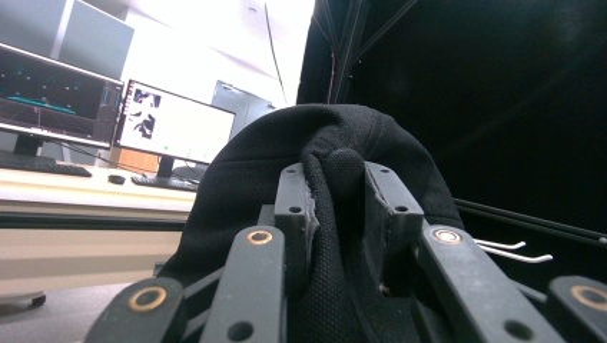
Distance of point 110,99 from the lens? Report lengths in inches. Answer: 57.6
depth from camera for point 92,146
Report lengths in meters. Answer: 1.455
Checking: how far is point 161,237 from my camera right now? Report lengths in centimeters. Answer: 139.3
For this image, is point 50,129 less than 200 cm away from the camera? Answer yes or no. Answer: yes
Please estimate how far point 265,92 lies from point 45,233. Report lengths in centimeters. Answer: 423.8
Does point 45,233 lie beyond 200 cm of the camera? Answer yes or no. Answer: no
